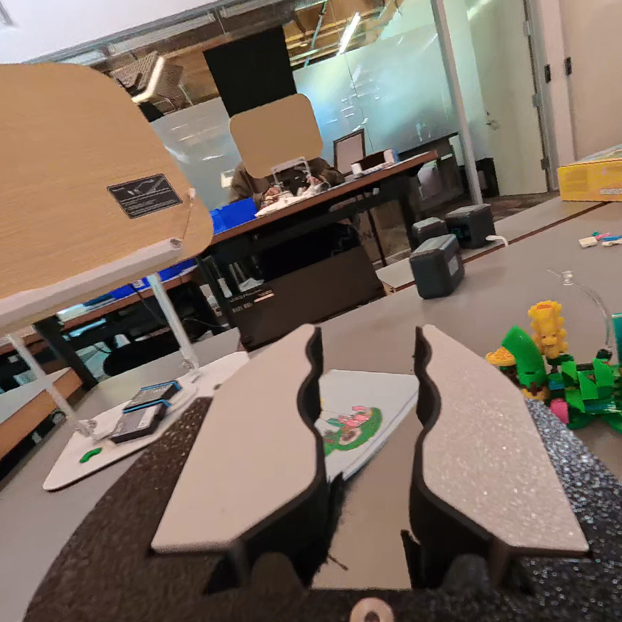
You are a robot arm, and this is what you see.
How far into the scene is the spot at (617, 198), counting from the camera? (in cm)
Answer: 54.9 cm
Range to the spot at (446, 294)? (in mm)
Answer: 463 mm
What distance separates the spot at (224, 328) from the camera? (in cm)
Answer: 206.9 cm
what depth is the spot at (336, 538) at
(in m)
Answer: 0.194 m
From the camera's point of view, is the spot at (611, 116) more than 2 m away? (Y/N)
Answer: Y
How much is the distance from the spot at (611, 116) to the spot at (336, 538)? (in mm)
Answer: 5650 mm
